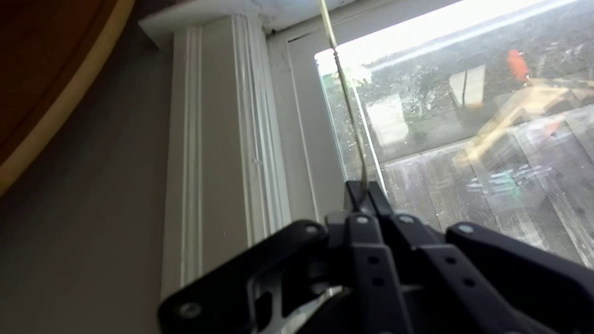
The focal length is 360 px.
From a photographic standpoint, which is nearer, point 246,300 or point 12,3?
point 246,300

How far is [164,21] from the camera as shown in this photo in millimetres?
448

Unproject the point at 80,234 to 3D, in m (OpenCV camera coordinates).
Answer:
(-0.232, 0.072, 0.388)

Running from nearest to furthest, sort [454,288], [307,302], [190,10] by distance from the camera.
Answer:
[454,288] → [307,302] → [190,10]

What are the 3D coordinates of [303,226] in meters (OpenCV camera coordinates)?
(0.002, 0.020, 0.120)

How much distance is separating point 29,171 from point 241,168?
1.004 ft

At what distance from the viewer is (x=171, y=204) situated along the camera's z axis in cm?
33.7

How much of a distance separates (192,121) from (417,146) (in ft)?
0.777

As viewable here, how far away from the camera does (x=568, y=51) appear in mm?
384

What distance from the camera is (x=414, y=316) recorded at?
86 millimetres

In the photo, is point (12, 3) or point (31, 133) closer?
point (31, 133)

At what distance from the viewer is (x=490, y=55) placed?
404 mm

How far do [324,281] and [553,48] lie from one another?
0.409m

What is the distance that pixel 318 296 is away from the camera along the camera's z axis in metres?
0.124

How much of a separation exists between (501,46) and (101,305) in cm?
49.7

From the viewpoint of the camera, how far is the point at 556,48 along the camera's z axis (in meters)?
0.389

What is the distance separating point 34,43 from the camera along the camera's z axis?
0.408 meters

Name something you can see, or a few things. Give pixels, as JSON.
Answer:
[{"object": "cord", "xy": [343, 85]}]
